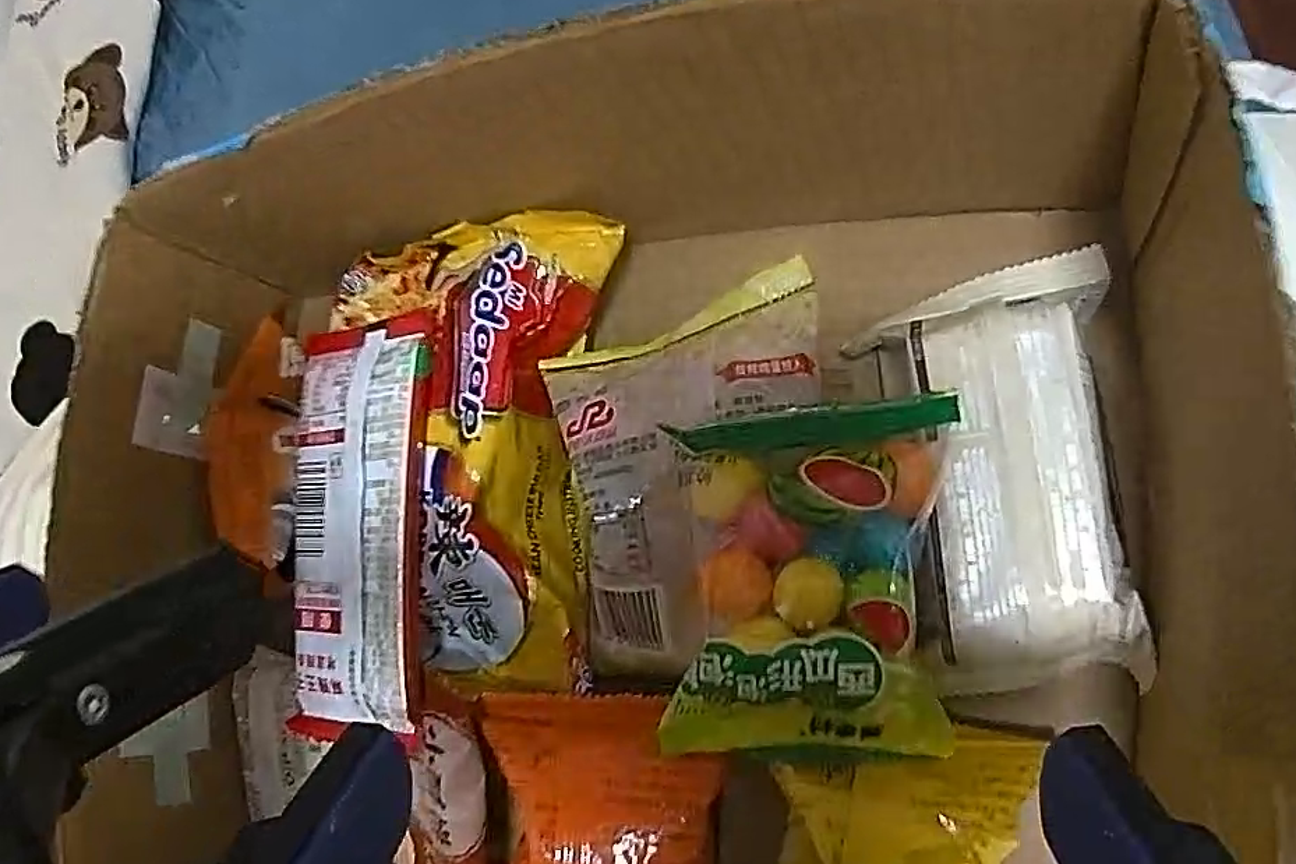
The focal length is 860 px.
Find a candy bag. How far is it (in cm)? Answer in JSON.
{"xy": [809, 503], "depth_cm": 19.6}
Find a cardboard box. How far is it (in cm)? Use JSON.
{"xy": [910, 126], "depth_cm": 19.6}
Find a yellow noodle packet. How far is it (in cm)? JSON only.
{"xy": [894, 850], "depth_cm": 19.6}
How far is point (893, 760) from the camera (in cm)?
20.2
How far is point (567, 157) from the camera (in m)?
0.22
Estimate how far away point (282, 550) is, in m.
0.26
